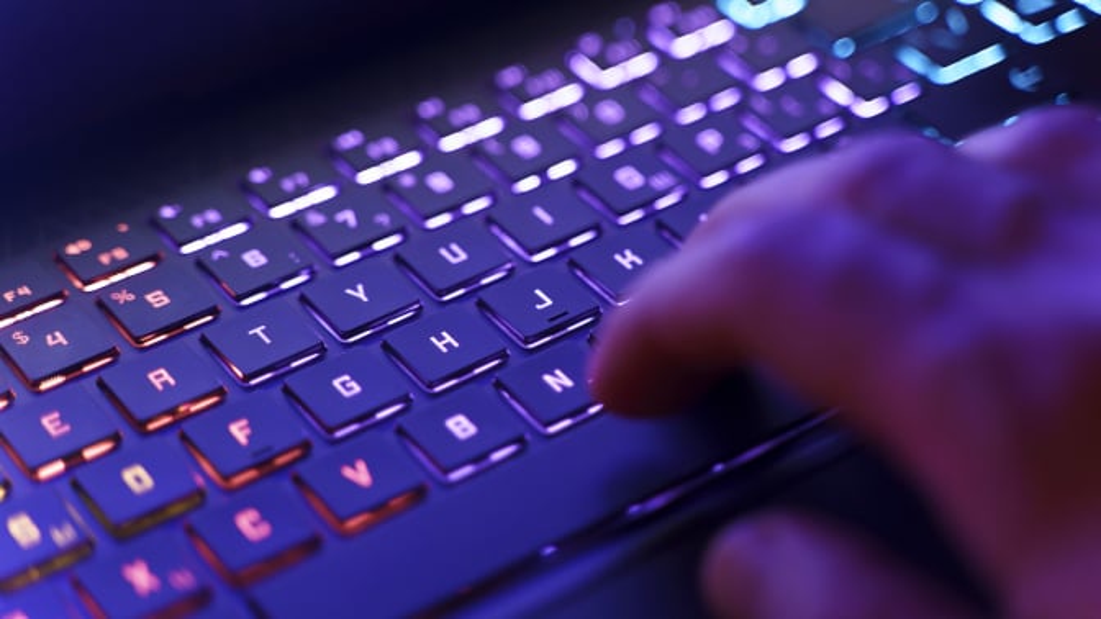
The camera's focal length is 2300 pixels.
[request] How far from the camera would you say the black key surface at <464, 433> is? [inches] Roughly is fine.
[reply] 14
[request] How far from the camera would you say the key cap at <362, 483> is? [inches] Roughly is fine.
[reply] 14
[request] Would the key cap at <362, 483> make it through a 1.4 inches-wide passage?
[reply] Yep
